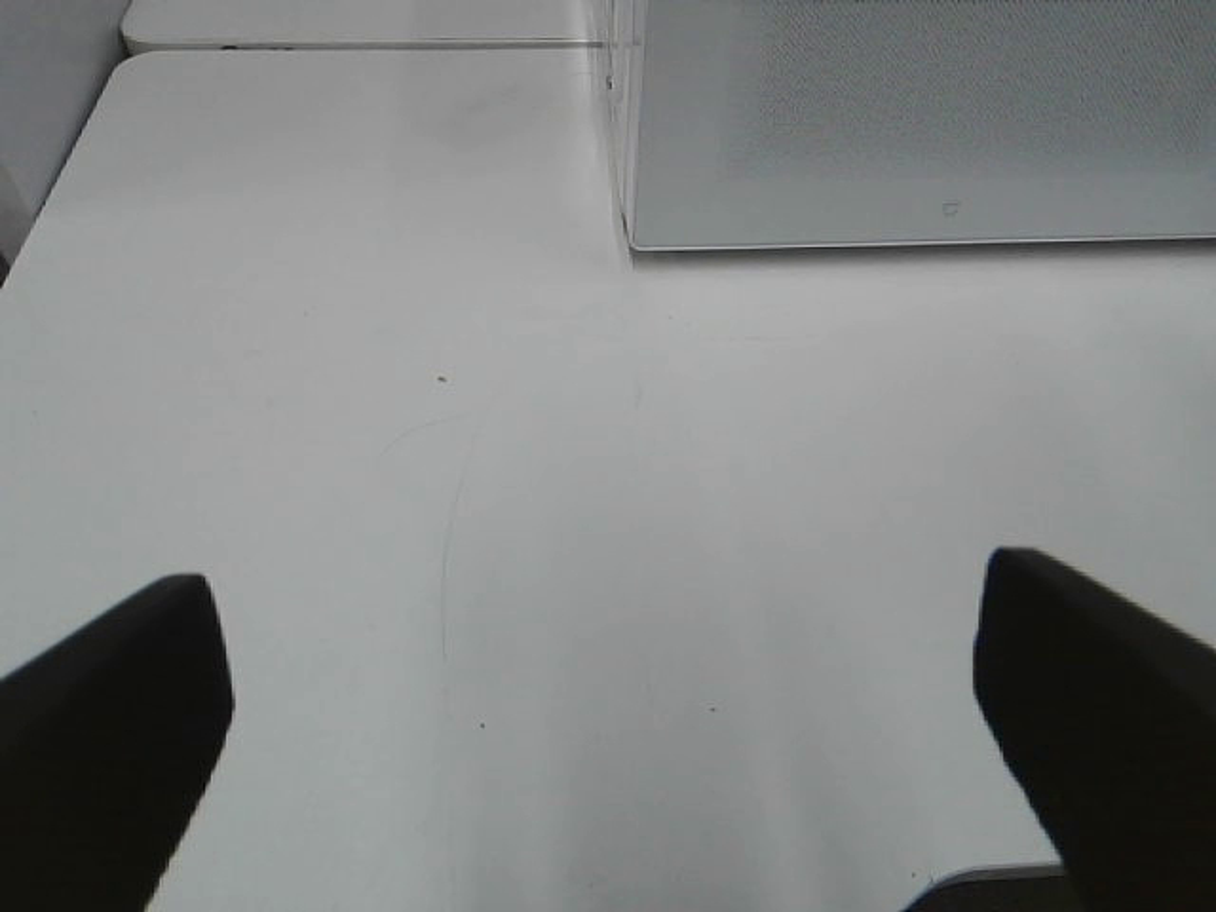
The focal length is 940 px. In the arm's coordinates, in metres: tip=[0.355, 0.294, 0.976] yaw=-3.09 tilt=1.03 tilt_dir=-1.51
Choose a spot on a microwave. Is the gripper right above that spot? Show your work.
Microwave: pixel (774, 122)
Spot straight below the gripper: below the picture
Error right in the picture ≈ 0.085 m
Error up in the picture ≈ 0.354 m
Picture right, in the arm's axes = (cos(yaw), sin(yaw)) = (cos(-3.09), sin(-3.09)) = (-0.999, -0.052)
Picture up, in the arm's axes = (-sin(yaw), cos(yaw)) = (0.052, -0.999)
Move = error right × picture right + error up × picture up = 0.085 × (-0.999, -0.052) + 0.354 × (0.052, -0.999) = (-0.067, -0.358) m
New position = tip + move = (0.355, 0.294) + (-0.067, -0.358) = (0.288, -0.064) m
Distance to move = √((-0.067)² + (-0.358)²) = 0.364 m
Lined up (within 0.02 m)? 0.364 ≥ 0.02, so no
